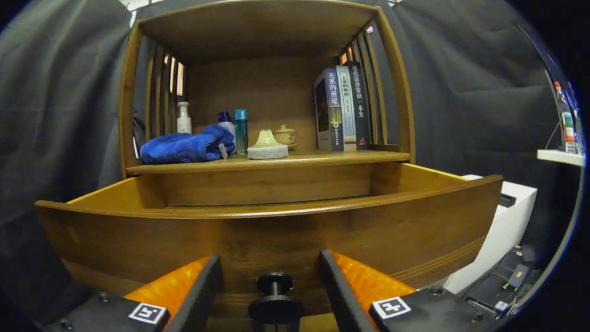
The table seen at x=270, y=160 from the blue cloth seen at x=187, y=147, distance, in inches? roughly 6.4 inches
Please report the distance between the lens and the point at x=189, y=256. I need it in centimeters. 13.6 centimeters, roughly.
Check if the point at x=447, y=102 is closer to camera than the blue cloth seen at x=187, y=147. No
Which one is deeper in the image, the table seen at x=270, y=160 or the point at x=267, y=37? That's the point at x=267, y=37.
